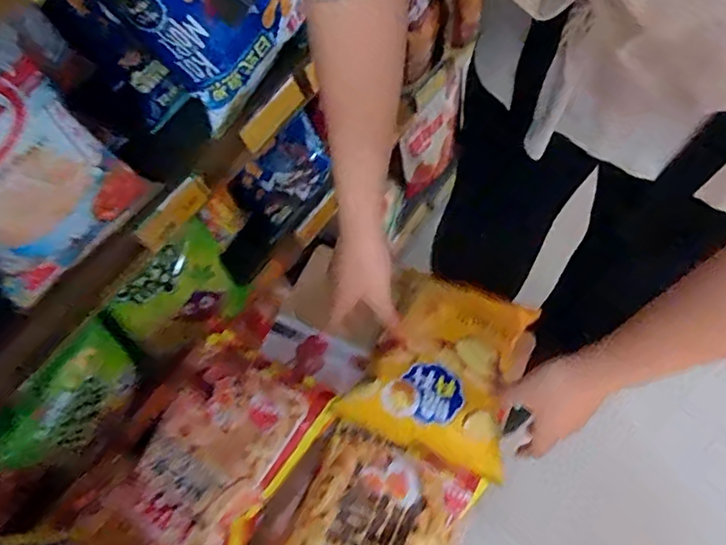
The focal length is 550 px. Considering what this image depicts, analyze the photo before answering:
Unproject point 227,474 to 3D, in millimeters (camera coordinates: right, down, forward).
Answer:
(-127, 188, 534)

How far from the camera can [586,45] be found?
1.289ft

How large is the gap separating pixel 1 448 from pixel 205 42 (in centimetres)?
43.3

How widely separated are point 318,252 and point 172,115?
0.800ft

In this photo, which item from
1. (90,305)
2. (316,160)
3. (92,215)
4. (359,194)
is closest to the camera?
(359,194)

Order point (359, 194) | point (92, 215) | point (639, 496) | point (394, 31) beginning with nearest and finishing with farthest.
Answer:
point (394, 31) → point (359, 194) → point (92, 215) → point (639, 496)

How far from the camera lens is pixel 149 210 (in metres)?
0.56

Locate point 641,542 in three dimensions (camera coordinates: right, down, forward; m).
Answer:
(0.884, 0.849, 1.755)

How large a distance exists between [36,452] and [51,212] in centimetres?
25.9

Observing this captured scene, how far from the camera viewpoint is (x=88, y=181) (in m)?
0.48

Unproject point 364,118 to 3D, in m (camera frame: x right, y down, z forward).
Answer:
(0.001, -0.112, 0.388)

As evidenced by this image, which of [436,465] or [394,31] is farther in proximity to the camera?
[436,465]

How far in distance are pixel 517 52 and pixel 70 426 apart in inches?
22.98

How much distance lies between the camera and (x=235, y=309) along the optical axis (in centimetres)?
77.6

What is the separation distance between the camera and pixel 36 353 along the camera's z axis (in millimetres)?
531

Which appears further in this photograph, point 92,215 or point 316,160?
point 316,160

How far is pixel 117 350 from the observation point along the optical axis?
0.62 metres

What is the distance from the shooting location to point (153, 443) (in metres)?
0.54

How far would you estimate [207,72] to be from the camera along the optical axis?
507 mm

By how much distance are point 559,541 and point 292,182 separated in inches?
65.79

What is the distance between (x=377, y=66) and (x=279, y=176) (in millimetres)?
416

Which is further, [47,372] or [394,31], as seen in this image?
[47,372]

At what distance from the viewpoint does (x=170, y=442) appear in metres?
0.54
